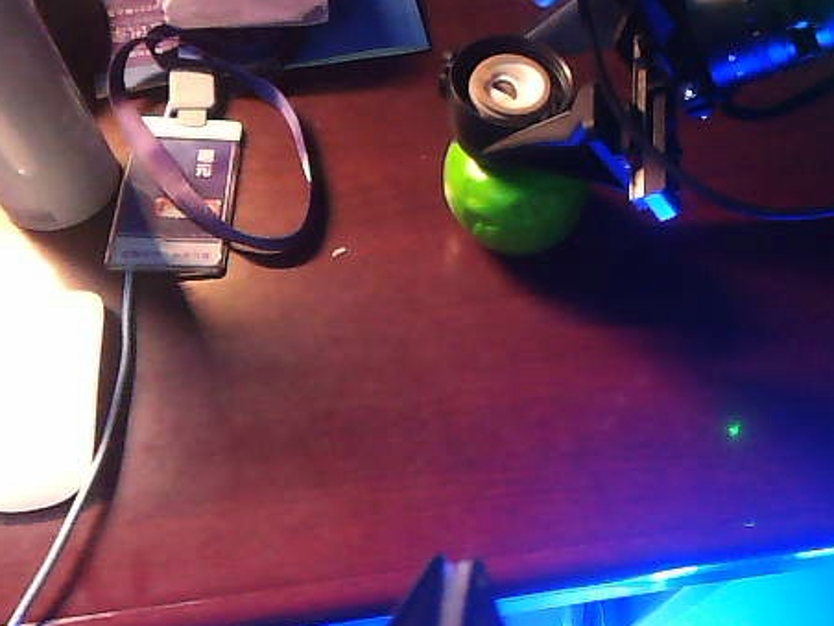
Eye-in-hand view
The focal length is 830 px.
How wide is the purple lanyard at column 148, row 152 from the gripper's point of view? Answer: 9.4cm
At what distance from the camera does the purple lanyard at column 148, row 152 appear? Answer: 49.0cm
